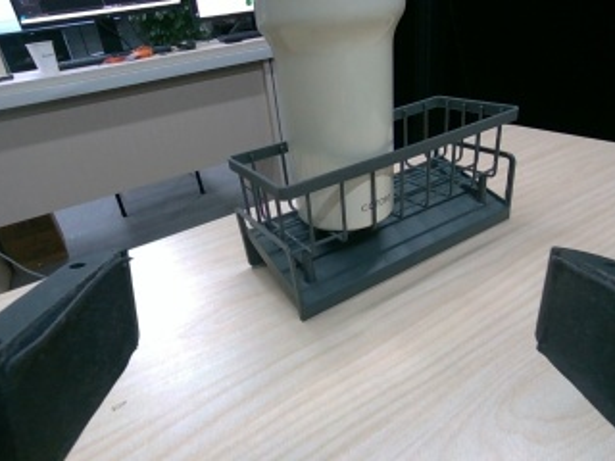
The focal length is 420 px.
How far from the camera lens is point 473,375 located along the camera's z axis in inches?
9.47

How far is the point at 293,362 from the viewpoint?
0.870 feet

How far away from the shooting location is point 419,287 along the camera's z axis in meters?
0.318

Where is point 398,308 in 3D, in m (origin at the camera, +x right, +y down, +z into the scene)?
(0.065, 0.056, 0.300)

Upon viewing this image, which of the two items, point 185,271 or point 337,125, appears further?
point 185,271

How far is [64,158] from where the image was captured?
1.369m

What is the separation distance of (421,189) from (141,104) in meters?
1.281

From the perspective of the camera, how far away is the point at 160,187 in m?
2.437

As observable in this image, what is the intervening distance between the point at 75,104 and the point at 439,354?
1.426m

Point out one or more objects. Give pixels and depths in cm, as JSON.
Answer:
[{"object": "basket", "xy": [435, 216], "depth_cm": 37.1}, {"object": "tumbler", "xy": [341, 106], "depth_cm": 26.5}]

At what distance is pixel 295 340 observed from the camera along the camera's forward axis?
11.08 inches

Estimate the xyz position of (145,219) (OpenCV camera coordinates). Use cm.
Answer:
(-80.8, -5.3, 205.5)

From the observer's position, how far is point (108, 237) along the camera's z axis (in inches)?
75.79

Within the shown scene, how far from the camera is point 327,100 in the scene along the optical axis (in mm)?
263

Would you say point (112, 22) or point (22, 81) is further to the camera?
point (112, 22)

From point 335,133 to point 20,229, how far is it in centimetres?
183.1

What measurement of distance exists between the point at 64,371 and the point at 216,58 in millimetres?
1517

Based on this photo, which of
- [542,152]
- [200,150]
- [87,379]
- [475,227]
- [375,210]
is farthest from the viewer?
[200,150]
